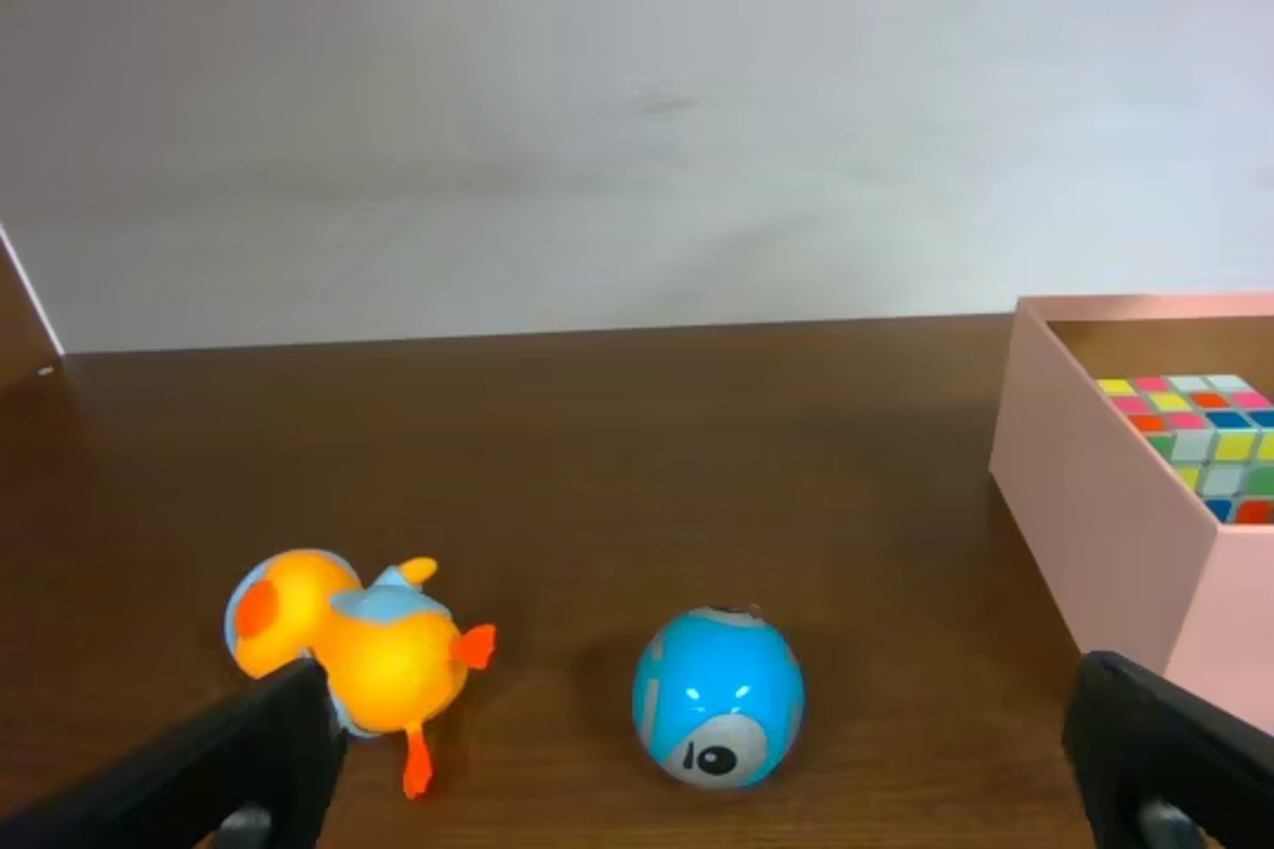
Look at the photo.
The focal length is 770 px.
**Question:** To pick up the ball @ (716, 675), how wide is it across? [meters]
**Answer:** around 0.056 meters

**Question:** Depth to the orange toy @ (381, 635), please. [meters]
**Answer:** around 0.273 meters

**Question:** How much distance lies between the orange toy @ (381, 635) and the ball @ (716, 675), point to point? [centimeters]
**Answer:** around 12.3 centimeters

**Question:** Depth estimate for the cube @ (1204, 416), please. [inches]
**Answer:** around 14.0 inches

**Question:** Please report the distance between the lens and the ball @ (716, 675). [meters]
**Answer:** around 0.244 meters

